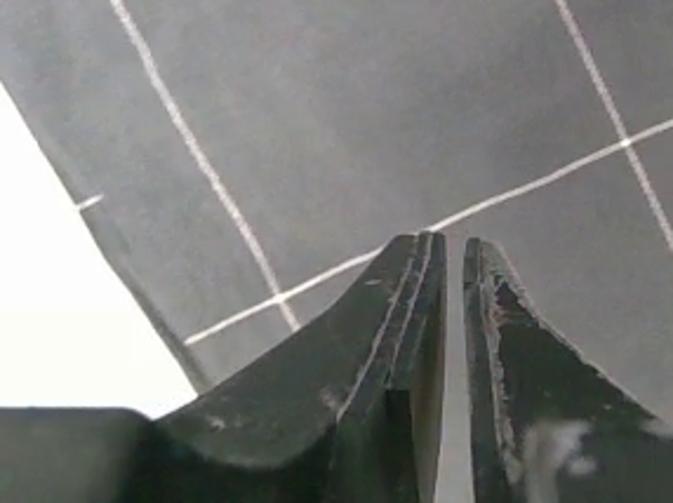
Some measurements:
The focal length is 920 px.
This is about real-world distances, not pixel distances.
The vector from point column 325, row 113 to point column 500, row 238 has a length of 47 millimeters.
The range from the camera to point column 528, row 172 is 195 millimeters.
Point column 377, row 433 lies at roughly 84 millimeters from the camera.
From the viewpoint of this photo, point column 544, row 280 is 203 millimeters away.
